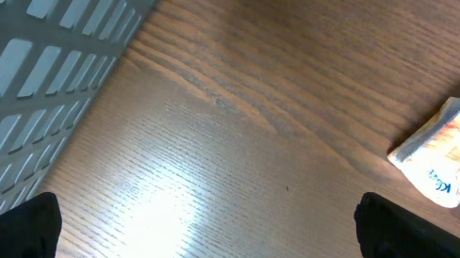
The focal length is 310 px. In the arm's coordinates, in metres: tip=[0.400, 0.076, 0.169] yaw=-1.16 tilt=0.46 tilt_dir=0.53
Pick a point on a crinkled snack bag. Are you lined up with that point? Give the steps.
Crinkled snack bag: at (442, 158)
Where the gripper would land: (216, 140)
Gap right in the picture ≈ 0.174 m
Gap up in the picture ≈ -0.007 m
Picture right, in the arm's axes = (cos(yaw), sin(yaw)) = (cos(-1.16), sin(-1.16)) = (0.399, -0.917)
Picture up, in the arm's axes = (-sin(yaw), cos(yaw)) = (0.917, 0.399)
Move = gap right × picture right + gap up × picture up = 0.174 × (0.399, -0.917) + (-0.007) × (0.917, 0.399) = (0.063, -0.162) m
Goal = tip + move = (0.400, 0.076) + (0.063, -0.162) = (0.463, -0.086) m
Distance to move = √(0.063² + (-0.162)²) = 0.174 m
Lined up (within 0.02 m)? 0.174 ≥ 0.02, so no
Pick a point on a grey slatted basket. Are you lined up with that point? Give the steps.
Grey slatted basket: at (27, 4)
Where the gripper would land: (216, 140)
Gap right in the picture ≈ -0.069 m
Gap up in the picture ≈ 0.070 m
Picture right, in the arm's axes = (cos(yaw), sin(yaw)) = (cos(-1.16), sin(-1.16)) = (0.399, -0.917)
Picture up, in the arm's axes = (-sin(yaw), cos(yaw)) = (0.917, 0.399)
Move = gap right × picture right + gap up × picture up = -0.069 × (0.399, -0.917) + 0.070 × (0.917, 0.399) = (0.037, 0.091) m
Goal = tip + move = (0.400, 0.076) + (0.037, 0.091) = (0.437, 0.167) m
Distance to move = √(0.037² + 0.091²) = 0.098 m
Lined up (within 0.02 m)? 0.098 ≥ 0.02, so no
